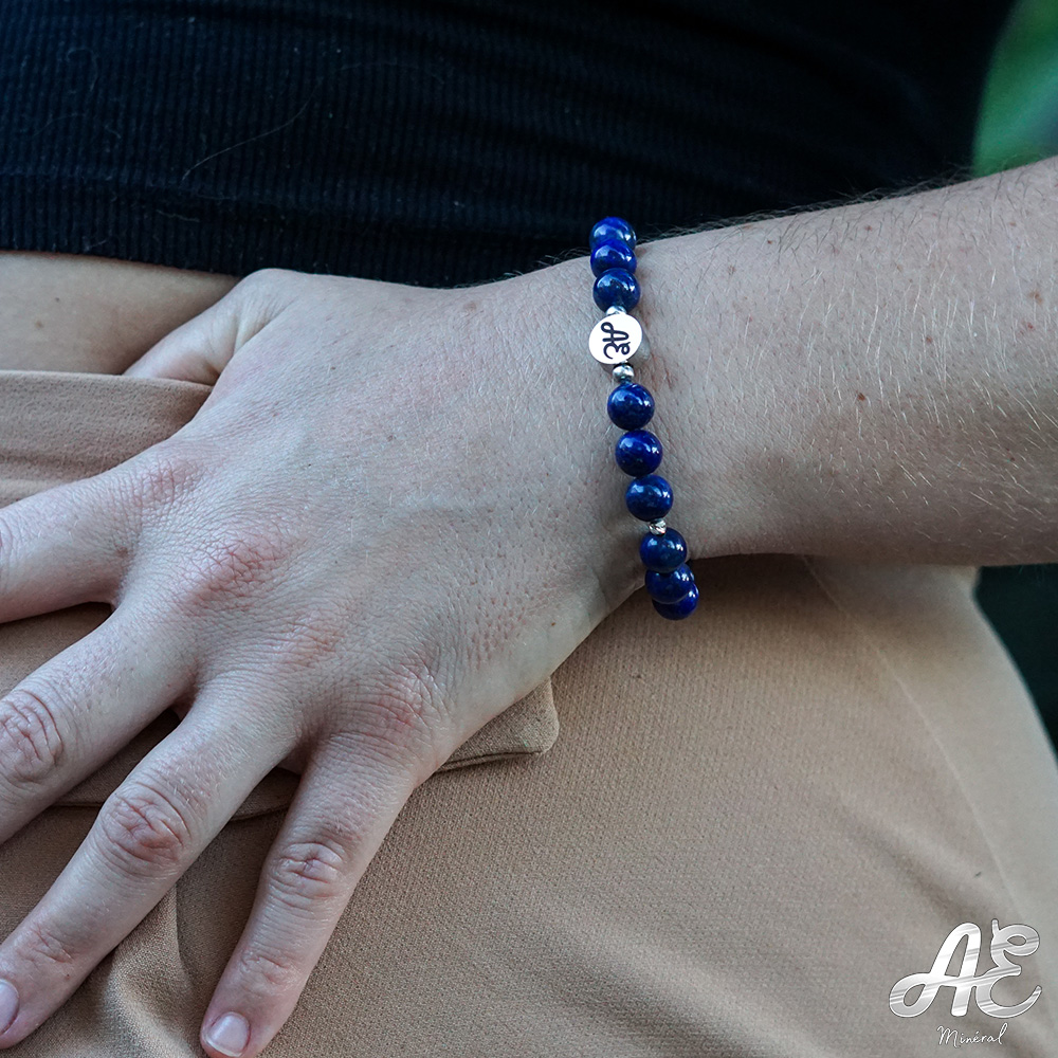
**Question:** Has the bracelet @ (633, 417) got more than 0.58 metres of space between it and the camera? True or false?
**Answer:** False

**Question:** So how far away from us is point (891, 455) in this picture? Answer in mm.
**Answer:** Approximately 237 millimetres

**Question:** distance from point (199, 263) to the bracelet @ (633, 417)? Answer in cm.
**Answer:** Approximately 9.0 centimetres

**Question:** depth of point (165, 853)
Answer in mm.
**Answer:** Approximately 222 millimetres

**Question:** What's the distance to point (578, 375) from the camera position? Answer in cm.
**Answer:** Approximately 24.4 centimetres

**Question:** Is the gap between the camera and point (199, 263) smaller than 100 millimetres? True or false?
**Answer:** False

